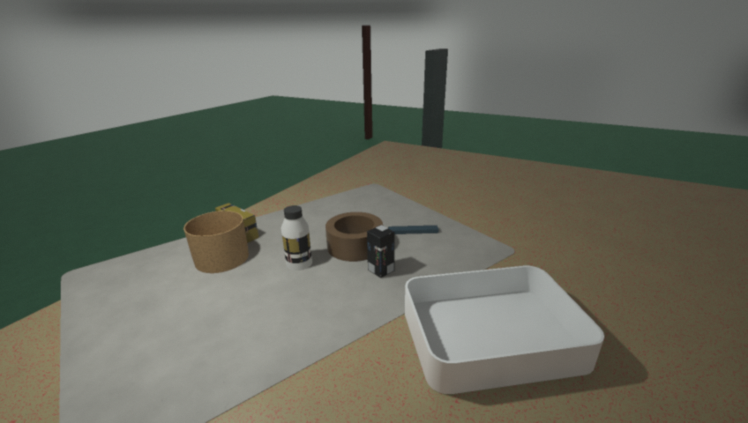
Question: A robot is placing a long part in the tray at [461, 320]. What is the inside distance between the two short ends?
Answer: Roughly 20.8 cm

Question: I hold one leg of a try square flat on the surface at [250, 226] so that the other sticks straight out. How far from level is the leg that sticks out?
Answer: Roughly 0°

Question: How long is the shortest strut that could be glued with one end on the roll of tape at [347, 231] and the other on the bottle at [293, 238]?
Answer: Roughly 3.6 cm

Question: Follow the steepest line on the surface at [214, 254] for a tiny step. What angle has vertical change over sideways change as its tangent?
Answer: Roughly 89°

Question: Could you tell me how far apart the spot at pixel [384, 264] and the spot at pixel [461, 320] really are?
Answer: Roughly 15.7 cm

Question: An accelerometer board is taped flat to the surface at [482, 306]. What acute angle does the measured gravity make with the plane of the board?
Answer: Roughly 90°

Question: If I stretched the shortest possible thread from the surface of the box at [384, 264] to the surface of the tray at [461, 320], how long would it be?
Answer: Roughly 8.1 cm

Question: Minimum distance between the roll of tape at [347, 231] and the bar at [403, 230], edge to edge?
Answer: Roughly 2.6 cm

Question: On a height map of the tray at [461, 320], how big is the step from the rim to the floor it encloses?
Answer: Roughly 4.6 cm

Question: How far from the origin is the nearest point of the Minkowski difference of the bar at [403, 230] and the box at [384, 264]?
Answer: Roughly 10.6 cm

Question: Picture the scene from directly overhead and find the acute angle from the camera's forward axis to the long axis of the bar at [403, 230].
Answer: Roughly 89°

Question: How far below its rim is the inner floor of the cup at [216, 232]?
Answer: Roughly 6.7 cm

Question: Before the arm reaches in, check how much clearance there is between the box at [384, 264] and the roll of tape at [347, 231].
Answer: Roughly 2.4 cm

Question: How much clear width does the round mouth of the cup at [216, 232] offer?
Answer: Roughly 9.5 cm

